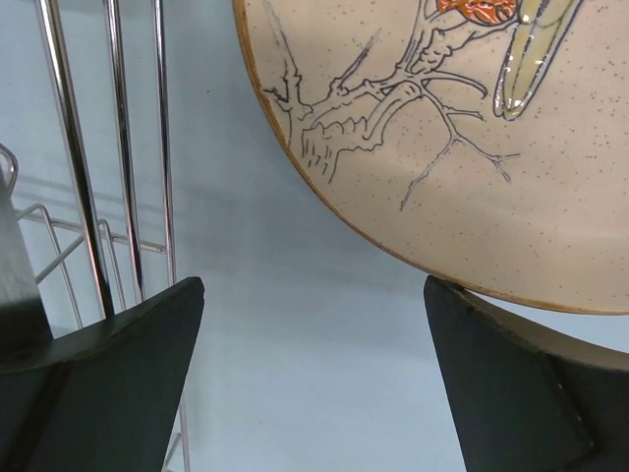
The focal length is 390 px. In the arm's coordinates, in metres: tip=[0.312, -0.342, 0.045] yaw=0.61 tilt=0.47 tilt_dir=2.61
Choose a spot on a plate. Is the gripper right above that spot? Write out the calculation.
Plate: pixel (457, 127)
Going straight down, the gripper lands at: (327, 249)
Offset right in the picture: about 0.045 m
Offset up in the picture: about 0.060 m
Picture right, in the arm's axes = (cos(yaw), sin(yaw)) = (cos(0.61), sin(0.61)) = (0.820, 0.573)
Picture up, in the arm's axes = (-sin(yaw), cos(yaw)) = (-0.573, 0.820)
Move = offset right * picture right + offset up * picture up = 0.045 * (0.820, 0.573) + 0.060 * (-0.573, 0.820) = (0.003, 0.075) m
New position = tip + move = (0.312, -0.342) + (0.003, 0.075) = (0.315, -0.267) m
Distance to move = sqrt(0.003^2 + 0.075^2) = 0.075 m
Lined up (within 0.02 m)? 0.075 >= 0.02, so no
